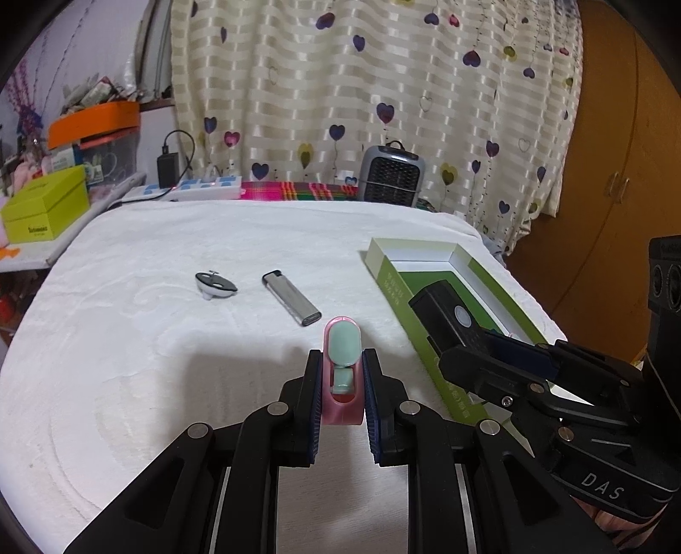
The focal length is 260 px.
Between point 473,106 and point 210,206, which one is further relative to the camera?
point 473,106

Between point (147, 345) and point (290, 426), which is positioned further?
point (147, 345)

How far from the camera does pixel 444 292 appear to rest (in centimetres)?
12.4

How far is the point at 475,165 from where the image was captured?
0.704 metres

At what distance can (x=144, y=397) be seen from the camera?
144 millimetres

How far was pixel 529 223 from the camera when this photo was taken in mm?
848

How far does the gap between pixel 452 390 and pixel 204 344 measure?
207 millimetres

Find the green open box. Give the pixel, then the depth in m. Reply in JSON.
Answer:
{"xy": [383, 259], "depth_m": 0.282}

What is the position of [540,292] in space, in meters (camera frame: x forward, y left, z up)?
(0.854, -0.830, -0.014)

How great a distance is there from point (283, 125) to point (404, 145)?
14.72 inches

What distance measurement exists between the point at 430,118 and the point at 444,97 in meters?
0.090

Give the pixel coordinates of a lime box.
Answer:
(44, 211)

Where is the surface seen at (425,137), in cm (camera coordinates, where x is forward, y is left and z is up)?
(69.5, -27.0, 47.4)

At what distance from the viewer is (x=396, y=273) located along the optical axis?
0.259 meters

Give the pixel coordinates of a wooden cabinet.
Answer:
(617, 171)

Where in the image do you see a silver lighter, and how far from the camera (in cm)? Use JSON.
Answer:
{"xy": [291, 298], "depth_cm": 24.7}

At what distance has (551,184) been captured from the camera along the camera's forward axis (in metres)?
0.711

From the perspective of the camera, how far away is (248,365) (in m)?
0.192

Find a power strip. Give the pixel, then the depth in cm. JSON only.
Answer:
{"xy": [200, 189], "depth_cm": 41.3}

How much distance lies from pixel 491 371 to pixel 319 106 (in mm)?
699

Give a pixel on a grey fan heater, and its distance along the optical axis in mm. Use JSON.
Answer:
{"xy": [390, 174], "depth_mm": 441}

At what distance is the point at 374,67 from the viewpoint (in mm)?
521

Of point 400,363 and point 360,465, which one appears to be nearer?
point 360,465
